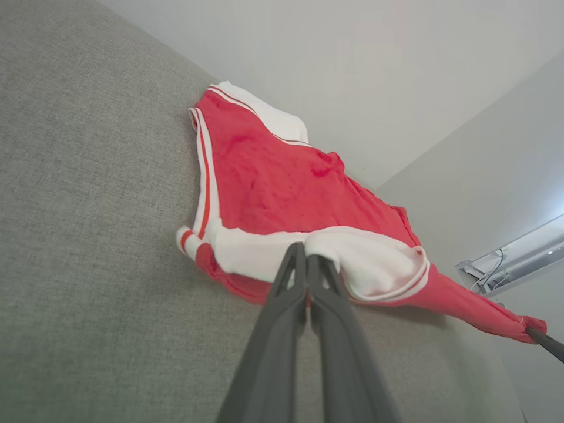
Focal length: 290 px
The spot at (54, 382) appears at a camera distance of 12.9cm.
The estimated depth of the spot at (328, 148) from the camera is 73.1cm.
Ranking the spot at (134, 221) and the spot at (506, 100) by depth, the farther comes out as the spot at (506, 100).
The distance of the spot at (244, 187) from the spot at (194, 380) is about 15.0cm.
Between the spot at (194, 380) and the spot at (244, 187), the one that comes first in depth is the spot at (194, 380).
The picture puts the spot at (459, 24) at a depth of 51.1cm.
